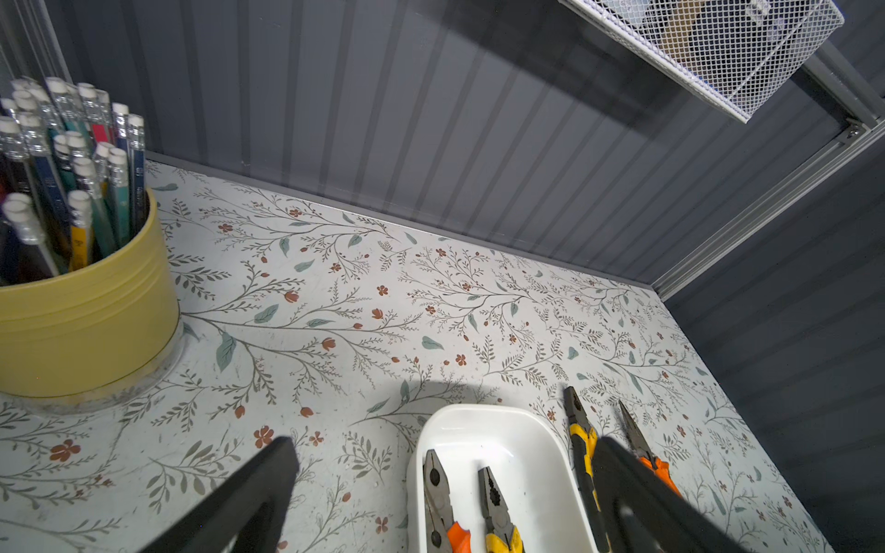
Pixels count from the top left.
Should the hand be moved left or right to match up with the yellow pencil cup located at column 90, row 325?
left
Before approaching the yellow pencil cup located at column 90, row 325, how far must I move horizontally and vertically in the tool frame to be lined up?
left by 21.1 cm, down by 2.1 cm
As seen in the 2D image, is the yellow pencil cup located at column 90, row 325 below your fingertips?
no
